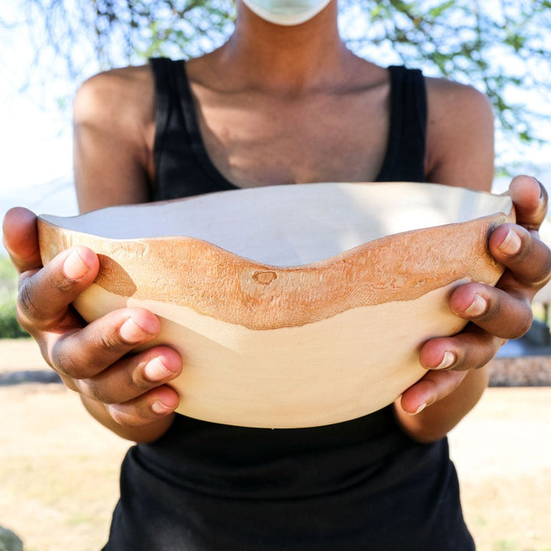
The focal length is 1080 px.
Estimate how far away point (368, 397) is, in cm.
81.8
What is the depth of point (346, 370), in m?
0.782
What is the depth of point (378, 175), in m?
1.078
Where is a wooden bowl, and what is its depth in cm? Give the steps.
Position in the image: (291, 290)
Edges: (76, 301), (497, 278)
Size in pixels = √((497 - 76)² + (301 - 278)²) = 422 px
Physical size ≈ 30.3 cm
Distance = focal length · physical size / size in pixels = 1080 · 30.3 / 422 = 77.5 cm
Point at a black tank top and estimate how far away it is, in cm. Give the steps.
Position in the image: (285, 464)
Edges: (181, 63), (296, 549)
Size in pixels = √((296 - 181)² + (549 - 63)²) = 499 px
Physical size ≈ 46.4 cm
Distance = focal length · physical size / size in pixels = 1080 · 46.4 / 499 = 100.4 cm
